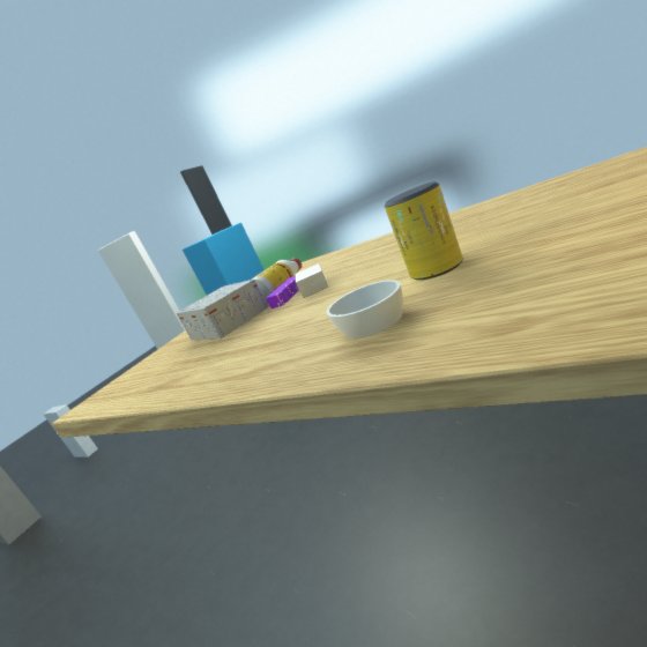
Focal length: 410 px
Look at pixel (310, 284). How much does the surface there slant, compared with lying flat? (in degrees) ~89°
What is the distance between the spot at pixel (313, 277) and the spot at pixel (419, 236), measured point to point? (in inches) ~10 in
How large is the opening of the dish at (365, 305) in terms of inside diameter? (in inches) ~3 in
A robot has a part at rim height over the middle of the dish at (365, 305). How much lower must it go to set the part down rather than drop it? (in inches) ~1 in
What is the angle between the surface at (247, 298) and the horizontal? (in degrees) ~90°
